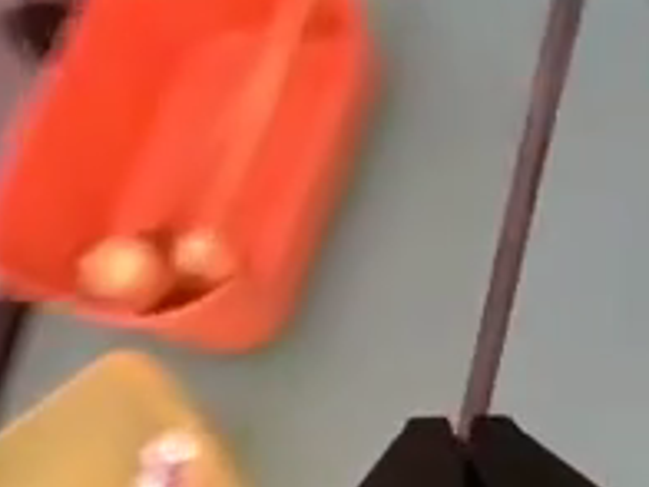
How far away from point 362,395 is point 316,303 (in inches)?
2.13

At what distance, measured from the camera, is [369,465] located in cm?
46.4

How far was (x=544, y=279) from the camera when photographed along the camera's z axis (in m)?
0.47

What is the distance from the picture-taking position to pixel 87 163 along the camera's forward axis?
54.6 centimetres

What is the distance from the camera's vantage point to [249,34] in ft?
1.93

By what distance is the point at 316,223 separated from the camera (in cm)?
50.0

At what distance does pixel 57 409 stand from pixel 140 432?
0.04m

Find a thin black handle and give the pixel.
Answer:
[534, 130]

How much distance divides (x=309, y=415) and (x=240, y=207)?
0.10 m

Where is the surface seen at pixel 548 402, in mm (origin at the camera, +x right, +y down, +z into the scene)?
(94, 67, 445)

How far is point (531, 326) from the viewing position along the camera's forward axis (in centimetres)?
46.3

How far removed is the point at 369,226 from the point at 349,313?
4.4 centimetres

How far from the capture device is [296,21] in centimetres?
51.3

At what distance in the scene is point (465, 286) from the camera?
1.583ft

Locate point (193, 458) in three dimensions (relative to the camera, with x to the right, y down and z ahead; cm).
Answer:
(-5.6, 9.3, 46.4)
